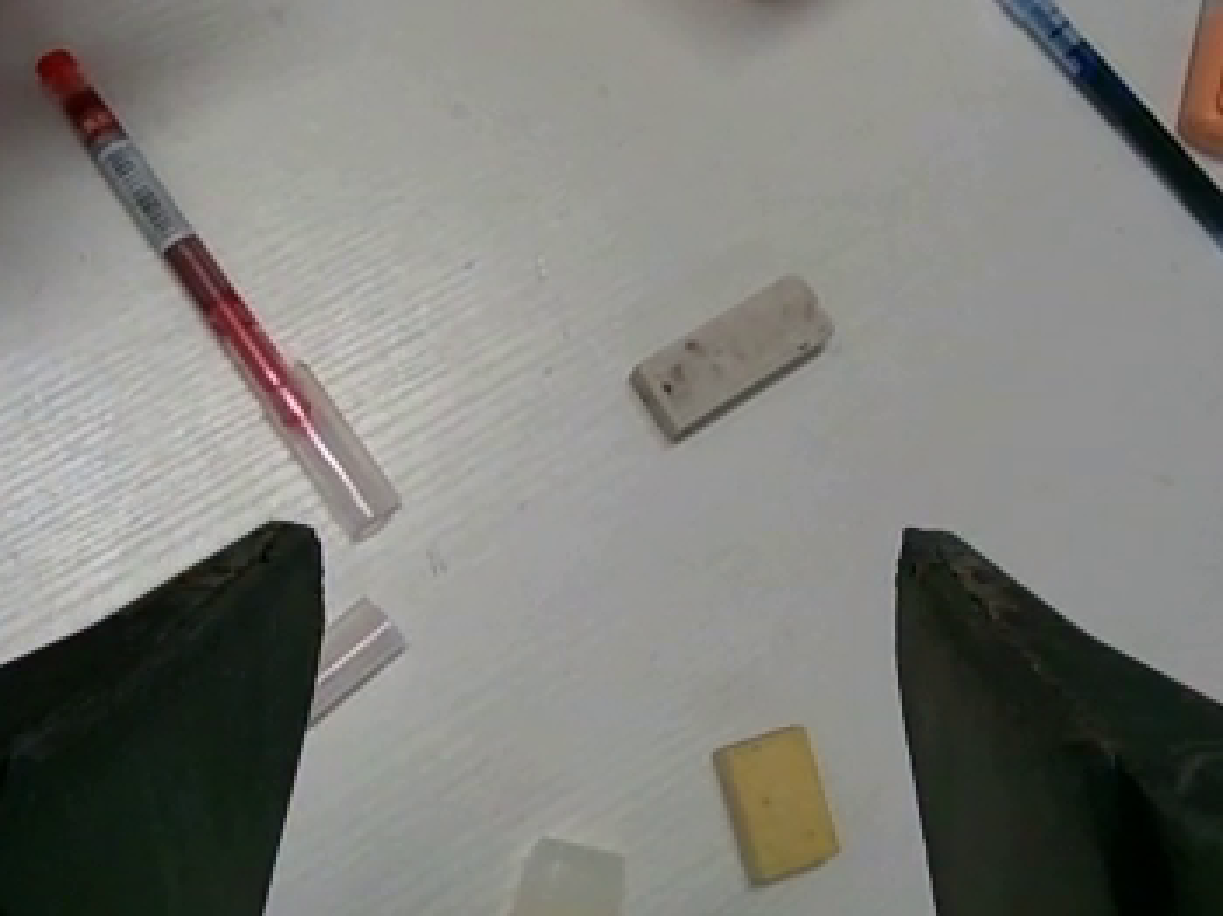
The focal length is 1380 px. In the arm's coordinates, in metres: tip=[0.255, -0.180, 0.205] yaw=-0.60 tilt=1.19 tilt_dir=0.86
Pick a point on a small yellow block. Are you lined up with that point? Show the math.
Small yellow block: at (773, 795)
Going straight down, the gripper lands at: (410, 696)
Gap right in the image ≈ 0.088 m
Gap up in the image ≈ -0.022 m
Image right, in the arm's axes = (cos(yaw), sin(yaw)) = (cos(-0.60), sin(-0.60)) = (0.825, -0.565)
Image up, in the arm's axes = (-sin(yaw), cos(yaw)) = (0.565, 0.825)
Move = gap right × image right + gap up × image up = 0.088 × (0.825, -0.565) + (-0.022) × (0.565, 0.825) = (0.060, -0.068) m
New position = tip + move = (0.255, -0.180) + (0.060, -0.068) = (0.315, -0.248) m
Distance to move = √(0.060² + (-0.068)²) = 0.091 m
Lined up (within 0.02 m)? 0.091 ≥ 0.02, so no
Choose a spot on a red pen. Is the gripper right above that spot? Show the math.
Red pen: at (284, 389)
Going straight down, the gripper lands at: (410, 696)
Gap right in the image ≈ -0.036 m
Gap up in the image ≈ 0.071 m
Image right, in the arm's axes = (cos(yaw), sin(yaw)) = (cos(-0.60), sin(-0.60)) = (0.825, -0.565)
Image up, in the arm's axes = (-sin(yaw), cos(yaw)) = (0.565, 0.825)
Move = gap right × image right + gap up × image up = -0.036 × (0.825, -0.565) + 0.071 × (0.565, 0.825) = (0.010, 0.079) m
New position = tip + move = (0.255, -0.180) + (0.010, 0.079) = (0.265, -0.101) m
Distance to move = √(0.010² + 0.079²) = 0.080 m
Lined up (within 0.02 m)? 0.080 ≥ 0.02, so no
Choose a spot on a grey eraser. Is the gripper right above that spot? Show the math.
Grey eraser: at (773, 330)
Going straight down, the gripper lands at: (410, 696)
Gap right in the image ≈ 0.090 m
Gap up in the image ≈ 0.098 m
Image right, in the arm's axes = (cos(yaw), sin(yaw)) = (cos(-0.60), sin(-0.60)) = (0.825, -0.565)
Image up, in the arm's axes = (-sin(yaw), cos(yaw)) = (0.565, 0.825)
Move = gap right × image right + gap up × image up = 0.090 × (0.825, -0.565) + 0.098 × (0.565, 0.825) = (0.130, 0.030) m
New position = tip + move = (0.255, -0.180) + (0.130, 0.030) = (0.385, -0.150) m
Distance to move = √(0.130² + 0.030²) = 0.133 m
Lined up (within 0.02 m)? 0.133 ≥ 0.02, so no
